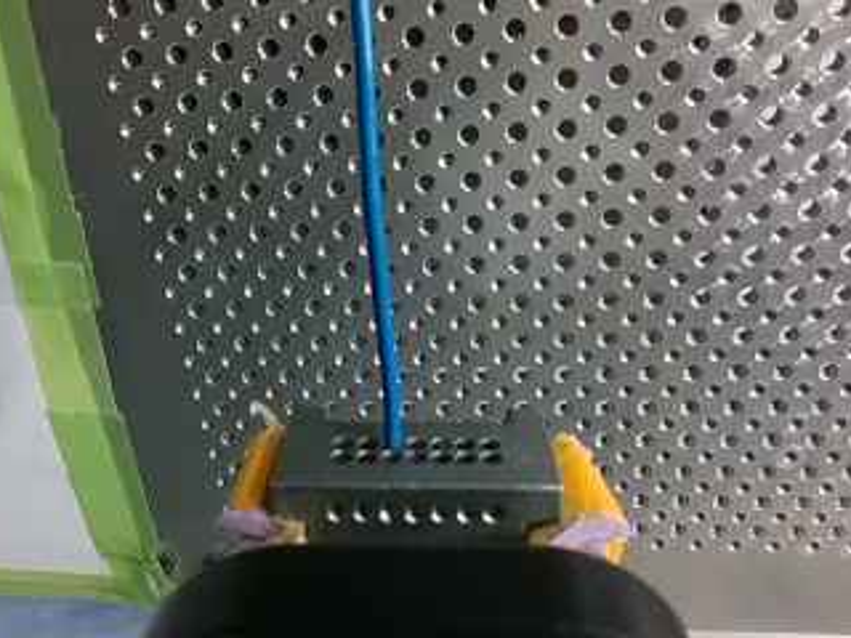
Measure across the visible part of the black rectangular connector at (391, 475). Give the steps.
Real size: about 4.0 cm
Edges: (275, 471), (559, 481)
Apparent size = sqrt((559 - 275)^2 + (481 - 471)^2) = 284 px
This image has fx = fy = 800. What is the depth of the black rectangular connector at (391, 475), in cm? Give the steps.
Depth = focal length * real size / apparent size = 800 * 4.0 / 284 = 11.3 cm
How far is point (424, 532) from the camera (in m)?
0.114
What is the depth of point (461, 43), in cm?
32.0
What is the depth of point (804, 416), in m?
0.387
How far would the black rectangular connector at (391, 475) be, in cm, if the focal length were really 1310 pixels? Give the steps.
Depth = focal length * real size / apparent size = 1310 * 4.0 / 284 = 18.5 cm
